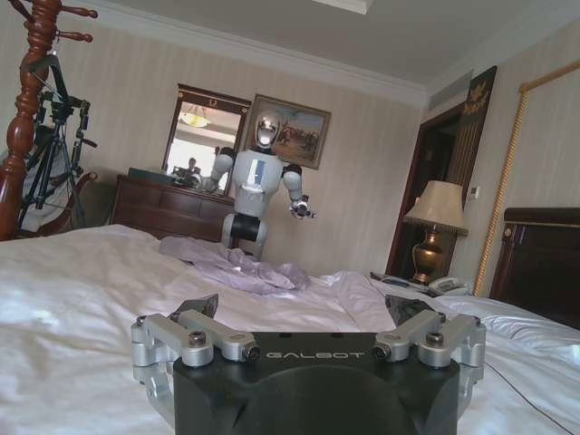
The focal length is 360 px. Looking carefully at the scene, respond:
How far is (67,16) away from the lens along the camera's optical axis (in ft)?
11.466

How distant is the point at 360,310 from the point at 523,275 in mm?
1239

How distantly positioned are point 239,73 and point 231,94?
0.229 meters

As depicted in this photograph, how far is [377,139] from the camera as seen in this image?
372.7cm

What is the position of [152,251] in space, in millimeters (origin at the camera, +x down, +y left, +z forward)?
(122, 519, 1378)

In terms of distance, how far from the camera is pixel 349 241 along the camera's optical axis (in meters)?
3.750

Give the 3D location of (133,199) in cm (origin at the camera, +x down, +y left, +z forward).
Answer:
(-17.7, 133.8, 310.6)

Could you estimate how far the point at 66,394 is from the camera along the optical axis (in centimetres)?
42.3

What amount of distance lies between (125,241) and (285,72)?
9.194 feet

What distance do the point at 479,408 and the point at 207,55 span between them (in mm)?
3792

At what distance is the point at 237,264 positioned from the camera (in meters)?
1.374

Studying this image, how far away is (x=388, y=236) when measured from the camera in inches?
148.19

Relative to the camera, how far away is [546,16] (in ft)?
7.075

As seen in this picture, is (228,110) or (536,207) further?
(228,110)

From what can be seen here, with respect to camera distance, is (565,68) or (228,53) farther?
(228,53)

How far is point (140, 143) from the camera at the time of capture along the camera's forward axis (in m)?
3.575

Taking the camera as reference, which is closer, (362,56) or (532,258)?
(532,258)

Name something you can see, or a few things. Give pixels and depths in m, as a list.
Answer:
- dark dresser (172, 207): 3.150 m
